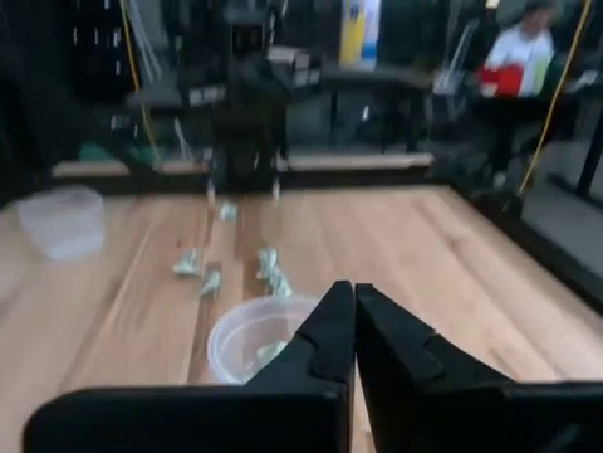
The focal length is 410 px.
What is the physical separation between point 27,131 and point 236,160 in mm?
337

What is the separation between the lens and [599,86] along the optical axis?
2.538 m

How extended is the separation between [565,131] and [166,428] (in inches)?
156.23

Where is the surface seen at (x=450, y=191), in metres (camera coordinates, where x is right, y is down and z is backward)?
(0.265, -0.061, -0.712)

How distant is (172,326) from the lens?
15.39 inches

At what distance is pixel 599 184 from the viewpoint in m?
3.238

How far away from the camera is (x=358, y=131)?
320.7cm

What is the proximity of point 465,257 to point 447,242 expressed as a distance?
0.042m

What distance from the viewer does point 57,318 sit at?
1.309 ft

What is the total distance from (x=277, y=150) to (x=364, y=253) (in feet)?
0.844

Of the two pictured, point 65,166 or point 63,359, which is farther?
point 65,166

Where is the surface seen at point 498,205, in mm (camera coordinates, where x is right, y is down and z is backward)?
(312, -33, -630)

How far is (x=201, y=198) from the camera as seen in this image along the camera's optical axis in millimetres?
666

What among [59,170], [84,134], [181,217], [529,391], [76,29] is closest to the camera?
[529,391]

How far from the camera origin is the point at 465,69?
9.623 ft

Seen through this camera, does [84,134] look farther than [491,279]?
Yes

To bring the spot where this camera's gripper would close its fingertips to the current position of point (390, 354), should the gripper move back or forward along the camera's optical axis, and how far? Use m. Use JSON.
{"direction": "back", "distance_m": 0.039}

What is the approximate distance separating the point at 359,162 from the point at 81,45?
3151 millimetres

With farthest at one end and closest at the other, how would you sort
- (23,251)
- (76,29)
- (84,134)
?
1. (76,29)
2. (84,134)
3. (23,251)

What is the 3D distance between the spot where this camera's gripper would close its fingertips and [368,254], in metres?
0.412

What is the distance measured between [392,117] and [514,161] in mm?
976

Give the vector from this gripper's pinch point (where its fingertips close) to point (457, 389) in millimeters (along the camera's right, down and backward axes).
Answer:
(5, 3, 56)

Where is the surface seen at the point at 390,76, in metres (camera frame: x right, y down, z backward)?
(0.270, -0.456, -1.225)

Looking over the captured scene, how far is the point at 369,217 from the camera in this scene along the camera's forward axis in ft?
2.014

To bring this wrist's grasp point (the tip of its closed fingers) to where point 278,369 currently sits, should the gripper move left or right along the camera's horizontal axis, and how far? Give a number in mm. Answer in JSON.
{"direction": "left", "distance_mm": 19}

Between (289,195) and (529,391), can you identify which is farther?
(289,195)

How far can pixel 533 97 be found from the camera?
8.065 ft
